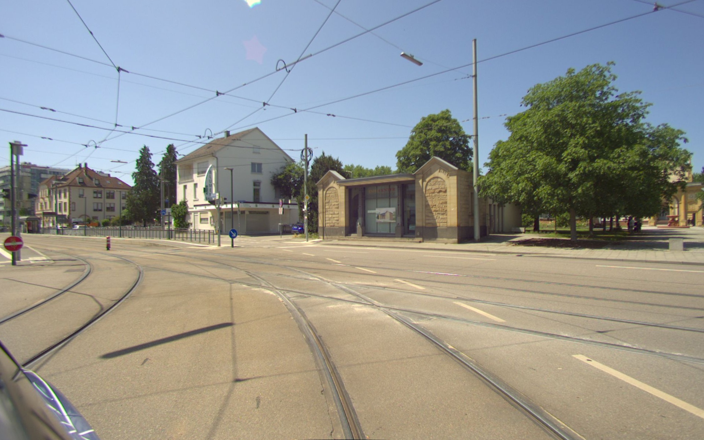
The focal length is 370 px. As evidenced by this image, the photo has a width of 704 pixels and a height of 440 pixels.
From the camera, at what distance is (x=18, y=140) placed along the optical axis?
16.3 meters

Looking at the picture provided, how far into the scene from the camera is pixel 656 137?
18.8 metres

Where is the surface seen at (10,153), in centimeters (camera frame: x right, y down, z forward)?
(-1478, -279, 1607)

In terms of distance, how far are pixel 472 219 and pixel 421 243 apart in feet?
14.9

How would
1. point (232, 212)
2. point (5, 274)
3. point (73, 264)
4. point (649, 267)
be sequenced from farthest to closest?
1. point (232, 212)
2. point (73, 264)
3. point (5, 274)
4. point (649, 267)

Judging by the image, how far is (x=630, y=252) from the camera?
14.5 meters

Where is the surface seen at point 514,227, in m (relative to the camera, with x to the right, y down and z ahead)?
(14.37, 0.69, 31.23)

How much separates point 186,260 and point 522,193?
17.0m

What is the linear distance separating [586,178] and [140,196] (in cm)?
6947

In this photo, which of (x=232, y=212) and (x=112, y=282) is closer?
(x=112, y=282)

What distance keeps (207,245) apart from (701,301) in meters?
22.6

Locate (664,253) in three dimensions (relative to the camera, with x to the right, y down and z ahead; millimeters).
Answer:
(11838, 1266, 13604)

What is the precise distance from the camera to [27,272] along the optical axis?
1109 cm

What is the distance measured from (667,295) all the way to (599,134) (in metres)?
15.8

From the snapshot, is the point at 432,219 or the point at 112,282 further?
the point at 432,219

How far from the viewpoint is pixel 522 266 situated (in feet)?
34.3

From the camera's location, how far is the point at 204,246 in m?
22.4

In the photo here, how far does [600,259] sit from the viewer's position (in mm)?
12282

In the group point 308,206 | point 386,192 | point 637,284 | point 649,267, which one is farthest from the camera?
point 308,206

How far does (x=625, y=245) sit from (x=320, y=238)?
1954 cm

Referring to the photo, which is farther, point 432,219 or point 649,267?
point 432,219

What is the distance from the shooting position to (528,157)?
65.5 feet

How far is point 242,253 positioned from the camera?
57.0 feet
